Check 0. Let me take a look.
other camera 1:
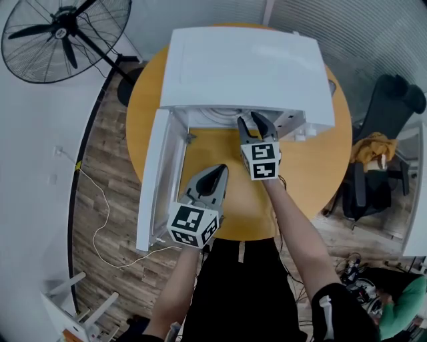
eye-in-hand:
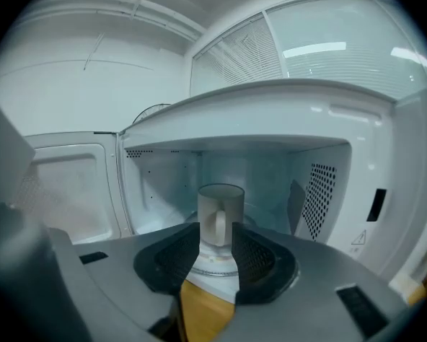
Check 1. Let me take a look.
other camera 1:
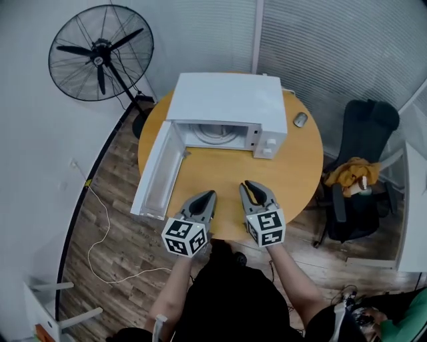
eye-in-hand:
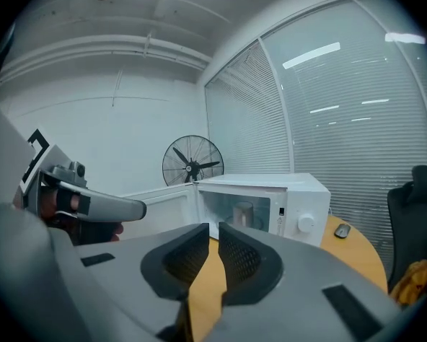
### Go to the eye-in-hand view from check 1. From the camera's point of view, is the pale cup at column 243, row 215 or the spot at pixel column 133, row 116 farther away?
the spot at pixel column 133, row 116

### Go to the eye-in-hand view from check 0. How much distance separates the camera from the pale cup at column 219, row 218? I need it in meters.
0.133 m

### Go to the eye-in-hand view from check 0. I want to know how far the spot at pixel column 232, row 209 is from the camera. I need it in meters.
0.152 m

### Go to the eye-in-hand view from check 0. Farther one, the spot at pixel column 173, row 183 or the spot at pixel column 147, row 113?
the spot at pixel column 147, row 113

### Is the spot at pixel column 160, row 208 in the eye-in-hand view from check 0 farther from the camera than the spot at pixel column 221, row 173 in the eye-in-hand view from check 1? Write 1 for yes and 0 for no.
0

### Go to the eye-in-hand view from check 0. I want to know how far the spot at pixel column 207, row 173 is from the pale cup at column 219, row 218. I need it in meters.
0.275 m

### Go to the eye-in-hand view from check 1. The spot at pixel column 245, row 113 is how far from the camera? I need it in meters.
1.017 m

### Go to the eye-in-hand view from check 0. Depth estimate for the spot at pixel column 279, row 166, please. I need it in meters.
0.267 m

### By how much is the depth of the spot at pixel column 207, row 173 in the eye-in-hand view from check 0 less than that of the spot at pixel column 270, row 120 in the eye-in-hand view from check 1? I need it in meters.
0.426 m

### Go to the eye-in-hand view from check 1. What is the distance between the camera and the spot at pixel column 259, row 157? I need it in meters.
0.960 m

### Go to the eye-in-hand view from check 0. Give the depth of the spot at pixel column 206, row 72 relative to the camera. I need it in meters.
0.964 m

